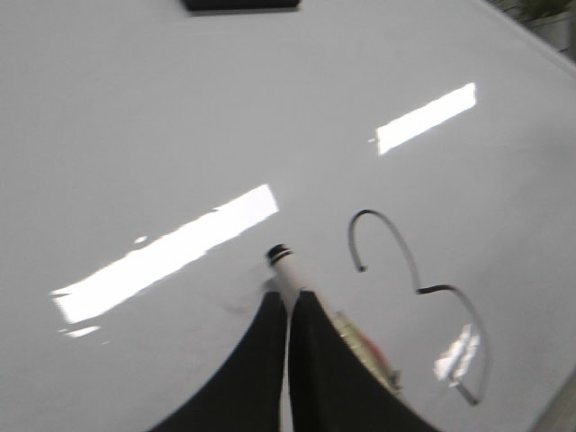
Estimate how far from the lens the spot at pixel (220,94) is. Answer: Approximately 12.8 inches.
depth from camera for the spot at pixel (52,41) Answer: I'd estimate 12.2 inches.
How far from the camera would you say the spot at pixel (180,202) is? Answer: It's about 10.1 inches away.
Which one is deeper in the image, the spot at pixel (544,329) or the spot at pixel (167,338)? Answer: My answer is the spot at pixel (544,329).
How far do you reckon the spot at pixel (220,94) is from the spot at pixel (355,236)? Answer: It comes to 5.6 inches.
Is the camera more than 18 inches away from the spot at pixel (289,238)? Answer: no
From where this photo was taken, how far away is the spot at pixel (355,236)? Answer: Looks like 11.2 inches.
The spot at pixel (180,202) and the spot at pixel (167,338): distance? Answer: It comes to 3.1 inches.
